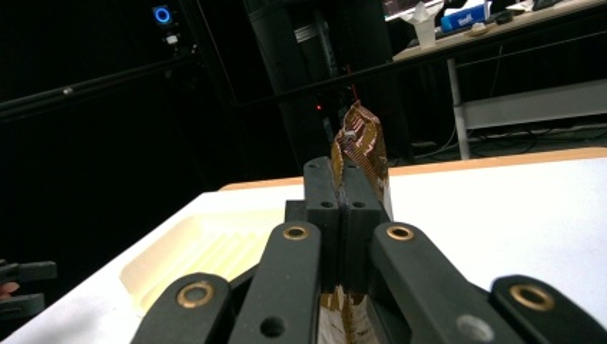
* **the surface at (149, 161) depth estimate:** 1.38 m
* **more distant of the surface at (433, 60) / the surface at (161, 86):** The surface at (161, 86)
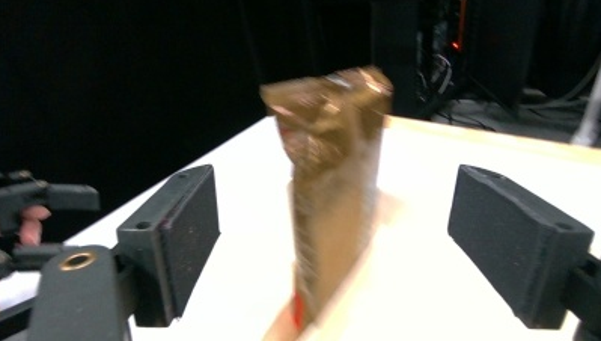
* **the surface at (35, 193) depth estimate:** 0.30 m
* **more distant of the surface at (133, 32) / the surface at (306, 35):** The surface at (306, 35)
